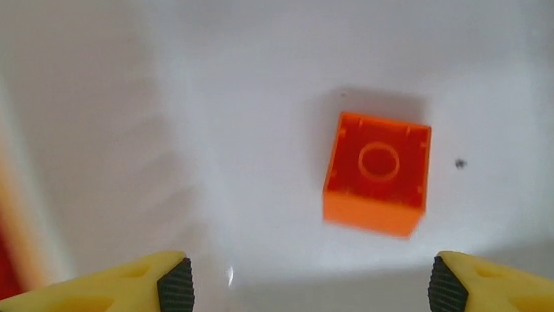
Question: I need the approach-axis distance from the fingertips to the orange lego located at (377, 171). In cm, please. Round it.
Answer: 4 cm

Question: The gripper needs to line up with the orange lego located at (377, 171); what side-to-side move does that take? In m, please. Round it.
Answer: Right 0.02 m

